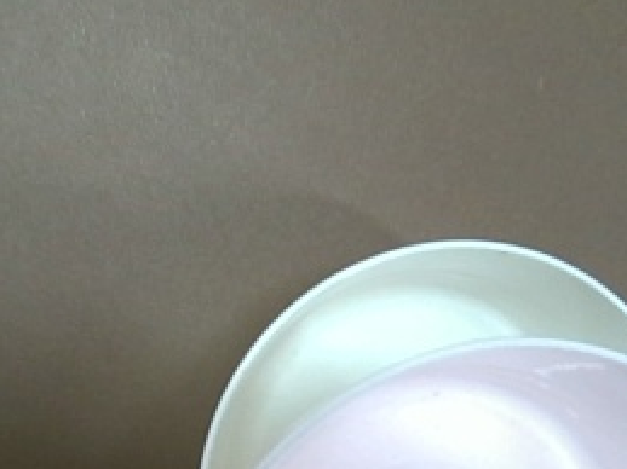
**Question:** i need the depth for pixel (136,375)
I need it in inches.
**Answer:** I'd estimate 9.5 in.

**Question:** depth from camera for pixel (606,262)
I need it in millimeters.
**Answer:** The camera is 267 mm from pixel (606,262).

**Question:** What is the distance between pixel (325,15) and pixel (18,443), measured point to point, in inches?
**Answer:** ~5.4 in

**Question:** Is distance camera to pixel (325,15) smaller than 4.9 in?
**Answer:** No.

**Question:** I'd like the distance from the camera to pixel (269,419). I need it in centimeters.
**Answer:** Looks like 24.1 cm.

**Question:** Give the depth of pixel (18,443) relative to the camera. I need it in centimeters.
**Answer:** That's 23.6 cm.

